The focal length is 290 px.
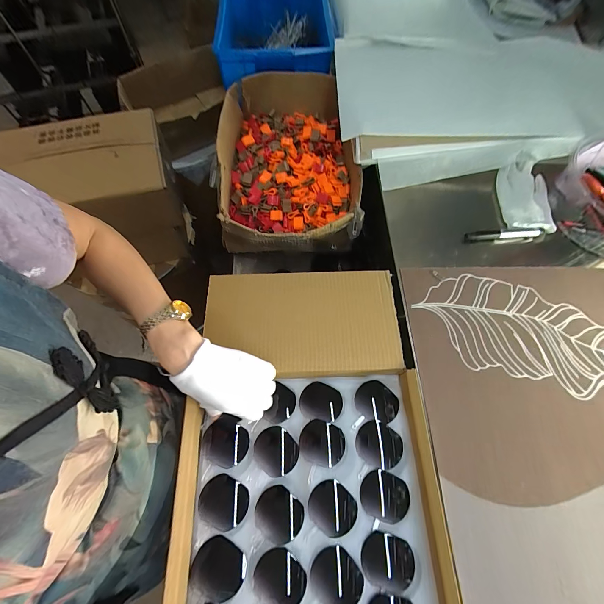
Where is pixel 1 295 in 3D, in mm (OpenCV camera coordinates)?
(-196, -4, 188)

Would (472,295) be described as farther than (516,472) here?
Yes

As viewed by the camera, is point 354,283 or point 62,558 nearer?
point 62,558

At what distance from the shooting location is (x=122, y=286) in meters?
0.348

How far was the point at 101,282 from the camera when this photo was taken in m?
0.355

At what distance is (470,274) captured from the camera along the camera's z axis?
468mm

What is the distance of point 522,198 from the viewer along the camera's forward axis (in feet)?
1.711

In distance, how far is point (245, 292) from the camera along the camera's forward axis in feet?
1.569

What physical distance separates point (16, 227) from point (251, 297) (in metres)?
0.296

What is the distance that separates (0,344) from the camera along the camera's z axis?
175 mm

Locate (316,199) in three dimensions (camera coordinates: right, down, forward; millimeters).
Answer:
(30, -219, 614)

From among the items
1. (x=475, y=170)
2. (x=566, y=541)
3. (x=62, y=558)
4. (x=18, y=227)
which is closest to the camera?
(x=18, y=227)

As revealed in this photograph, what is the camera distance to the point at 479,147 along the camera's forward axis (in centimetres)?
53.5

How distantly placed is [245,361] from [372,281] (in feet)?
0.764

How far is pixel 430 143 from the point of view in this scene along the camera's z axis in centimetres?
53.3

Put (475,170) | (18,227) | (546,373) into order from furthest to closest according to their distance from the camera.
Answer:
1. (475,170)
2. (546,373)
3. (18,227)

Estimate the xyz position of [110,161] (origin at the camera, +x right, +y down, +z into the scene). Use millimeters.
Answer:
(-486, -358, 733)

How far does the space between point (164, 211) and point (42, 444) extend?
27.46 inches

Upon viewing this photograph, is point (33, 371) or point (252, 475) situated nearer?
point (33, 371)

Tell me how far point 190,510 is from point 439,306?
440 millimetres

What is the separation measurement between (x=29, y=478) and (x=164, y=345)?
168 mm

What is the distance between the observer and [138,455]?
33.5cm

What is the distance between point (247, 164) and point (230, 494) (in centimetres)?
66.4
